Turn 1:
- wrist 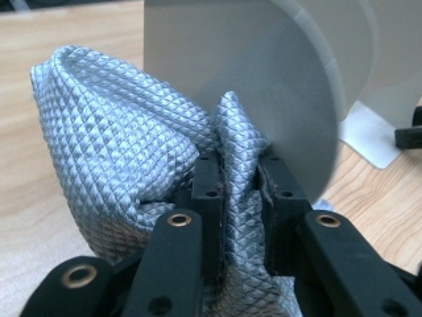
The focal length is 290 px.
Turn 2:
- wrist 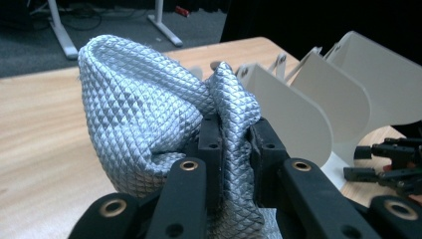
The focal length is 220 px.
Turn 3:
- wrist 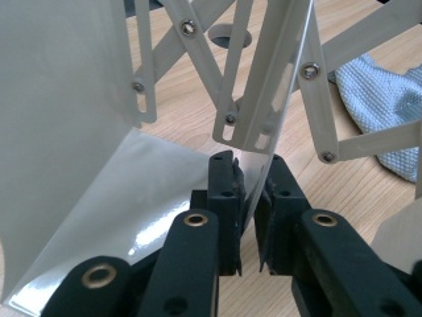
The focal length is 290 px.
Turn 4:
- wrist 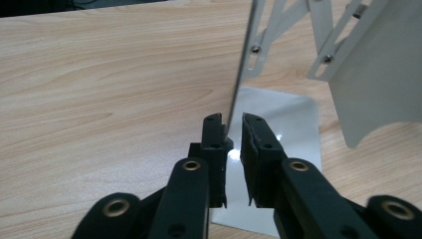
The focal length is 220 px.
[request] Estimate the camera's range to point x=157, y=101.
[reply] ~20.9 cm
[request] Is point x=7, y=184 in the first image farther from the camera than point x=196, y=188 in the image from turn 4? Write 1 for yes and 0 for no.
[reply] 1
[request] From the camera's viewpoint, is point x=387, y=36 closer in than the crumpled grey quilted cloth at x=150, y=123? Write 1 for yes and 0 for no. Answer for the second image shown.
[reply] 0
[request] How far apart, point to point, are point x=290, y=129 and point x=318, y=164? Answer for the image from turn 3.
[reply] ~4.0 cm
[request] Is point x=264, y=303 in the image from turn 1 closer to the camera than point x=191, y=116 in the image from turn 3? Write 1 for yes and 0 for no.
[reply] 1
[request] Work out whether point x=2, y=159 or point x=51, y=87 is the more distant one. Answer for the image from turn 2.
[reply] Point x=51, y=87
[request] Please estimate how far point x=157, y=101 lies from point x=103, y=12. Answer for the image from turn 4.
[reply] ~17.0 cm
